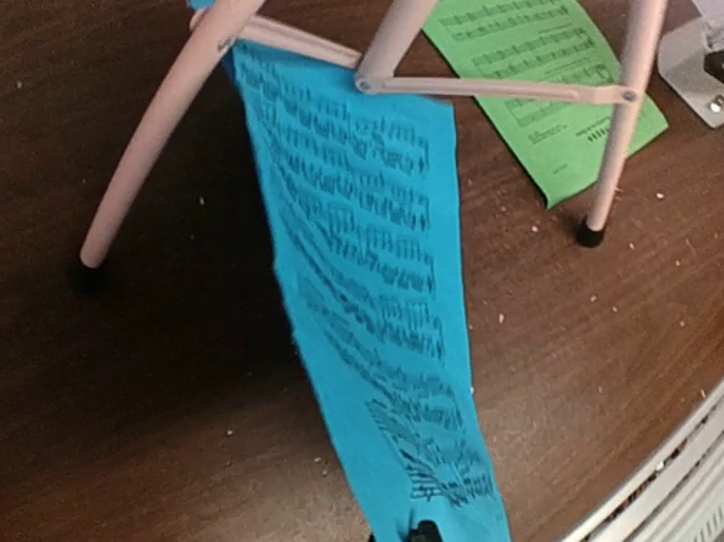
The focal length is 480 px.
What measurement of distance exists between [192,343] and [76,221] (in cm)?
9.5

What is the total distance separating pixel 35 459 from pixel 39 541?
0.04m

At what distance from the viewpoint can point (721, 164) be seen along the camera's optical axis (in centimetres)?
43.7

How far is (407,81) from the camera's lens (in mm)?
251

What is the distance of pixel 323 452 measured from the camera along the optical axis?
24.6 centimetres

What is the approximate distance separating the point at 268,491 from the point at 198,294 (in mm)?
110

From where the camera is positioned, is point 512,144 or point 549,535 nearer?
point 549,535

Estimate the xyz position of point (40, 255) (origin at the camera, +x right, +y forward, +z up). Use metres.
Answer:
(-0.176, 0.226, 0.010)

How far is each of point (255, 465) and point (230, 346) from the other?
0.06 m

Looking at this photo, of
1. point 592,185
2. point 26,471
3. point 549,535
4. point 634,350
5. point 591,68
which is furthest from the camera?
point 591,68

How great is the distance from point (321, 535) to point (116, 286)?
0.567 ft

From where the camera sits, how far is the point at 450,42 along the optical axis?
342mm

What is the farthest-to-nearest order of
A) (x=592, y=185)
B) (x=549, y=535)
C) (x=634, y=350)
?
(x=592, y=185) > (x=634, y=350) > (x=549, y=535)

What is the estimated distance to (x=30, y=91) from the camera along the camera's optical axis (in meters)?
0.24

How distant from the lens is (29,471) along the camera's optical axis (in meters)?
0.20

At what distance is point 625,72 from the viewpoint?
18.8 cm

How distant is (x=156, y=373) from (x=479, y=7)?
369mm

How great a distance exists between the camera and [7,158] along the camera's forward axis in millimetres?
230

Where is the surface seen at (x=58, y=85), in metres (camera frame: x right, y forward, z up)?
(-0.191, 0.248, 0.117)

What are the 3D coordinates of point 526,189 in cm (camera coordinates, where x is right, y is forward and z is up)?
(11.7, 32.8, 5.9)

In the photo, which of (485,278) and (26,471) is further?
(485,278)

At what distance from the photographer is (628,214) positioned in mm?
358

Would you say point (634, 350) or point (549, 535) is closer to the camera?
point (549, 535)
